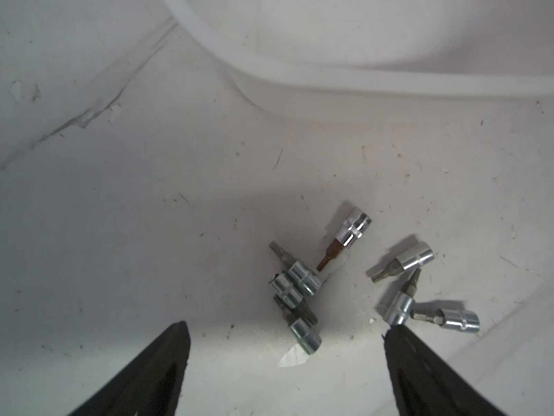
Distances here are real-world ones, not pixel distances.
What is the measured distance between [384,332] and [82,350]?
17.1 centimetres

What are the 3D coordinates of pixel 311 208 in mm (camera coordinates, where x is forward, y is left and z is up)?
(132, -20, 0)

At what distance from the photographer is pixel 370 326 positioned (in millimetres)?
131

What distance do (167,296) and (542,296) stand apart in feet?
0.709

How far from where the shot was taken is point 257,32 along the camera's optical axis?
5.06 inches

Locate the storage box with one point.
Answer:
(359,77)

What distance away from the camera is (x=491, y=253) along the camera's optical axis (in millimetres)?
128

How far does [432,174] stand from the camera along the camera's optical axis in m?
0.129

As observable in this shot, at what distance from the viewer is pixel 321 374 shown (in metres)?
0.133

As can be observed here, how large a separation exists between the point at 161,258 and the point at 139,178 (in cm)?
4.5

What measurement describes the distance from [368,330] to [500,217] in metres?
0.098

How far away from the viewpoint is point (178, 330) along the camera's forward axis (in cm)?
9.2

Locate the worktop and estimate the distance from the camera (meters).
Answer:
[107,215], 0.138 meters

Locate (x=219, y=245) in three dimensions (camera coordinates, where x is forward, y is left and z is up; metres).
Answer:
(0.135, 0.032, -0.020)

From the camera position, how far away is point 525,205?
0.415 ft

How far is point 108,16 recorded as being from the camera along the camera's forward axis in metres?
0.136
